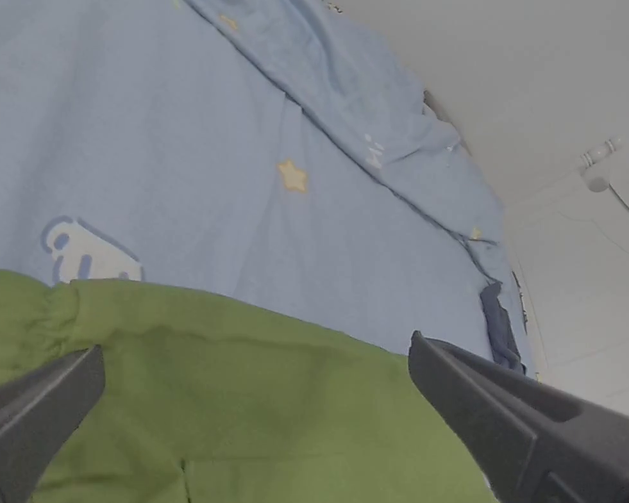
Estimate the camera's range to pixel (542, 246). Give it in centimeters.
~107.5 cm.
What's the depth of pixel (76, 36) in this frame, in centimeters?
~15.1 cm.
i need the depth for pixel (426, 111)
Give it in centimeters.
~69.1 cm.
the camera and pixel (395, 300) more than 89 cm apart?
No.
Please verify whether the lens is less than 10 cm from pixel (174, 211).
No.
